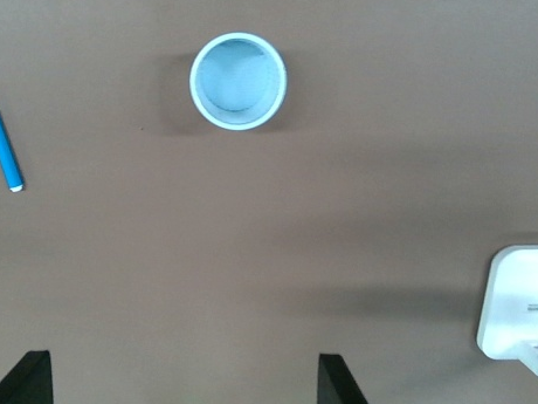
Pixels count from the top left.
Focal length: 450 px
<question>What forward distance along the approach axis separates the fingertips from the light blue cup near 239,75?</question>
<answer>14.6 inches</answer>
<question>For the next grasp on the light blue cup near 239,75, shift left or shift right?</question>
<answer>Right</answer>
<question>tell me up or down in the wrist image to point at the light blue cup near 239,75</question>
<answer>Up</answer>
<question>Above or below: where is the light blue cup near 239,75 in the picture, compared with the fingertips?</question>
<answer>Above</answer>
